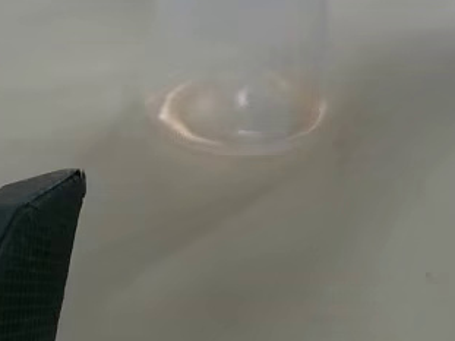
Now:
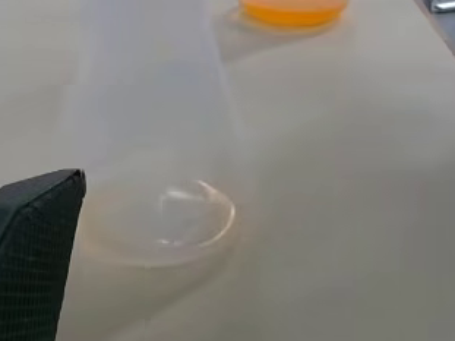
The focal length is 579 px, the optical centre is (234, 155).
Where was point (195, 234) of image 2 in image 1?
[287, 128]
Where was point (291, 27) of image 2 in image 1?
out of view
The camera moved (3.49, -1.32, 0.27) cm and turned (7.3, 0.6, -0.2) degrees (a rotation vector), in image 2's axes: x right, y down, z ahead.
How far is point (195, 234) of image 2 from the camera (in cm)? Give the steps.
Same point in image 1: (287, 128)
Lens distortion: small
Without the rotation = (287, 128) rotated by (-7.3, -0.6, 0.2) degrees = (281, 202)
Parallax in x = 281 − 195 = 86 px
Pixels from centre = 281 − 234 = 47 px
Depth = (focal length × move right − pixels from centre × move ahead) ÷ parallax = (579 × 3.49 − 47 × 0.27) ÷ 86 = (2020.71 − 12.69) ÷ 86 = 2008.02 ÷ 86 = 23.3 cm
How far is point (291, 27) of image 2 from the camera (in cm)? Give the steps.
Same point in image 1: out of view, so can't triangulate
Depth ≈ 46.2 cm
